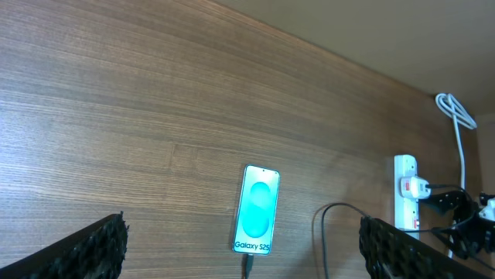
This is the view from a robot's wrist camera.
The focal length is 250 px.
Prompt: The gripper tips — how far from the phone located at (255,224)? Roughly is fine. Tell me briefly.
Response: Approximately 0.35 meters.

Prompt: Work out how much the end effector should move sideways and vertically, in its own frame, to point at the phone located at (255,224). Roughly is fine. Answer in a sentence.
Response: The gripper should go 0.01 meters right and 0.25 meters down.

